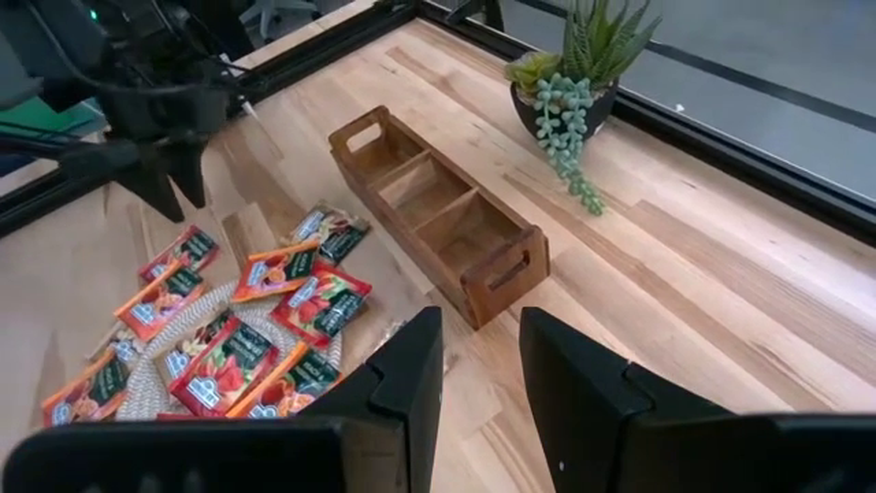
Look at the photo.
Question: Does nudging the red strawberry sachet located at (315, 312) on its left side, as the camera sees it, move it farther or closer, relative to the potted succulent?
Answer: closer

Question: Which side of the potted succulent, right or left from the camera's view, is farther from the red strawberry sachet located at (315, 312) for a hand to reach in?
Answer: right

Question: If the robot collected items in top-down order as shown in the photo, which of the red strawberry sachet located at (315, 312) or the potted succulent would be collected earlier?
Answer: the potted succulent

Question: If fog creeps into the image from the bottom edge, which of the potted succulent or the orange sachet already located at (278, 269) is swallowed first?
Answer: the orange sachet already

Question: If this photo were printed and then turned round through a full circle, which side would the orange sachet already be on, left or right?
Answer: left

